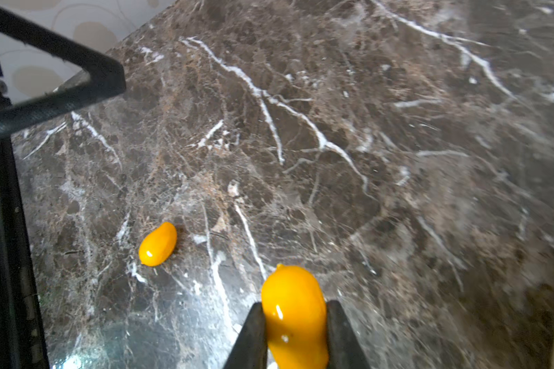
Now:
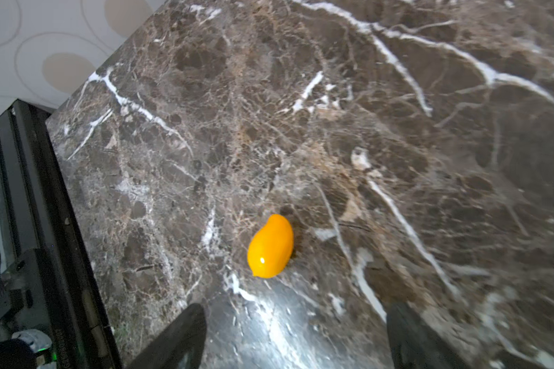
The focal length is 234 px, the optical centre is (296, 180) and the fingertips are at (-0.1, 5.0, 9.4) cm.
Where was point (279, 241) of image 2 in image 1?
[163, 240]
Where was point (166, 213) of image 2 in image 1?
[94, 212]
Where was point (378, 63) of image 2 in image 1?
[259, 121]
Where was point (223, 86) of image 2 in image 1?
[153, 119]
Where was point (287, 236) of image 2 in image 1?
[170, 238]
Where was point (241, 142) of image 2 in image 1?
[157, 164]
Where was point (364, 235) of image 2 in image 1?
[224, 242]
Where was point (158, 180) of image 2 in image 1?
[93, 185]
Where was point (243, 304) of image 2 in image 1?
[137, 284]
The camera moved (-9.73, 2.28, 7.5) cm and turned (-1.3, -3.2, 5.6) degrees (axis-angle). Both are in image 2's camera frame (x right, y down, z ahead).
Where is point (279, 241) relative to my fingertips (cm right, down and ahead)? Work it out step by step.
Match in image 1: (163, 240)
Lens distortion: small
With the camera's turn undone = (163, 240) rotated by (1.3, 3.2, -5.6) degrees = (186, 244)
Parallax in x = 186 - 279 = -93 px
Pixels from centre = 186 - 296 = -110 px
Depth = (focal length × move right - pixels from centre × move ahead) / parallax = (234 × (-9.73) - (-110) × 7.5) / (-93) = (-2276.82 - (-825)) / (-93) = -1451.82 / (-93) = 15.6 cm
Right of the camera ≈ -1.2 cm
Down from the camera ≈ 3.8 cm
Offset = (right, down, depth) - fingertips = (-1.2, 3.8, 15.6) - (-0.1, 5.0, 9.4) = (-1.1, -1.2, 6.2) cm
Between the fingers? no
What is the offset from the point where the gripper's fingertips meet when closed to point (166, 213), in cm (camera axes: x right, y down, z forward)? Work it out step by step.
Match in image 1: (94, 212)
Lens distortion: small
With the camera's turn undone = (94, 212) rotated by (1.3, 3.2, -5.6) degrees = (120, 223)
Parallax in x = 120 - 166 = -46 px
Pixels from centre = 120 - 296 = -176 px
Depth = (focal length × move right - pixels from centre × move ahead) / parallax = (234 × (-9.73) - (-176) × 7.5) / (-46) = (-2276.82 - (-1320)) / (-46) = -956.82 / (-46) = 20.8 cm
Right of the camera ≈ -11.5 cm
Down from the camera ≈ 2.7 cm
Offset = (right, down, depth) - fingertips = (-11.5, 2.7, 20.8) - (-0.1, 5.0, 9.4) = (-11.4, -2.3, 11.4) cm
Between the fingers? no
